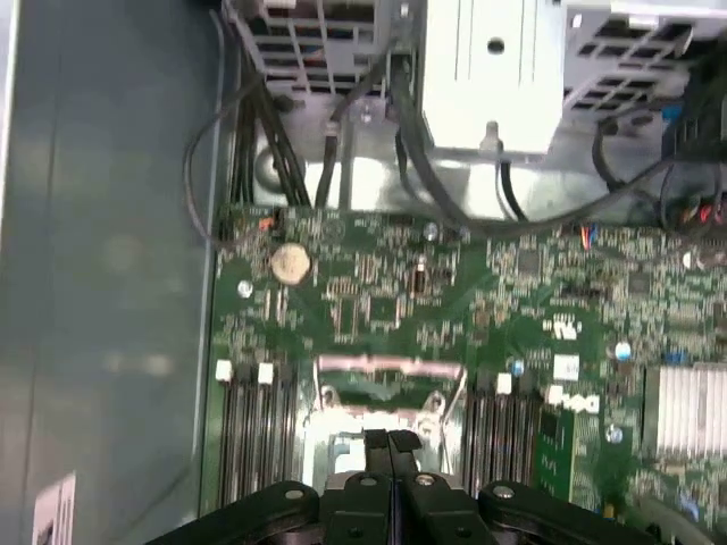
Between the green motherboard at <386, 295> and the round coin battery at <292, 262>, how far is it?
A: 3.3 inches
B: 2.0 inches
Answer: B: 2.0 inches
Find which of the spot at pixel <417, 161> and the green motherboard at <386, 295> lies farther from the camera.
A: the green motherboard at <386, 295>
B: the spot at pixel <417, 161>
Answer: A: the green motherboard at <386, 295>
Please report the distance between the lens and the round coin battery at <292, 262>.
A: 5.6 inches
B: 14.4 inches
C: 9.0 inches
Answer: C: 9.0 inches
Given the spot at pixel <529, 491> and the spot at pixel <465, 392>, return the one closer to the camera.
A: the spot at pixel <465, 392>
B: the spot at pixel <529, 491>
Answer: B: the spot at pixel <529, 491>
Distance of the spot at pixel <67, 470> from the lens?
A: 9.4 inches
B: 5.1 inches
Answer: B: 5.1 inches
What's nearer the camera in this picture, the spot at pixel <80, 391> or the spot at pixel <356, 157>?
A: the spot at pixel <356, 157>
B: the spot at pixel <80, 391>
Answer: B: the spot at pixel <80, 391>
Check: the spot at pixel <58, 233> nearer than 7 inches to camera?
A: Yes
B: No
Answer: A: Yes
